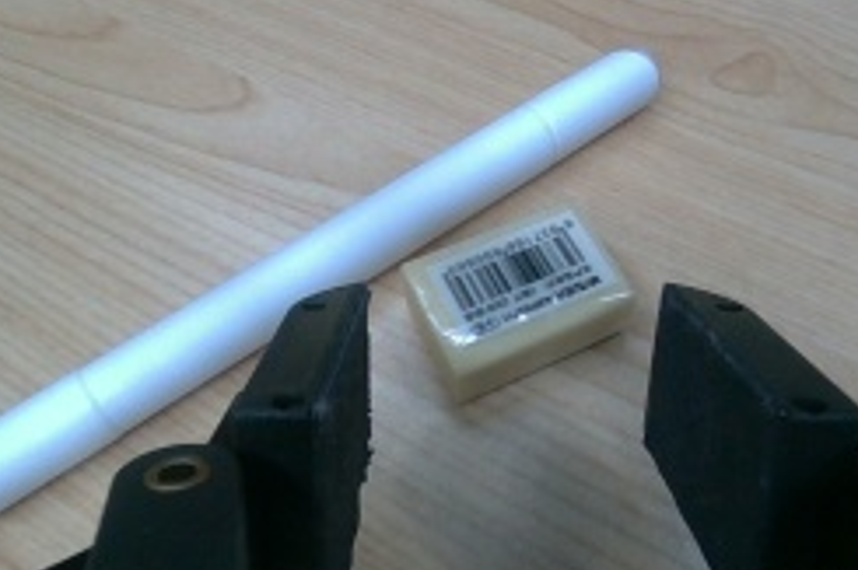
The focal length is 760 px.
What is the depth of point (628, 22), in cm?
17.0
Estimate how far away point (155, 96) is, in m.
0.164
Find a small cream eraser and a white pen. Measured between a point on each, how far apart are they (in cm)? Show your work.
Small cream eraser: at (516, 295), depth ≈ 12.1 cm
White pen: at (106, 396), depth ≈ 11.8 cm
Gap across the image ≈ 6.6 cm
Depth gap = 12.1 - 11.8 = 0.3 cm
Total distance = √(gap across the image² + depth gap²) = √(6.6² + 0.3²) = 6.6 cm
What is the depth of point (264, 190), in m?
0.150
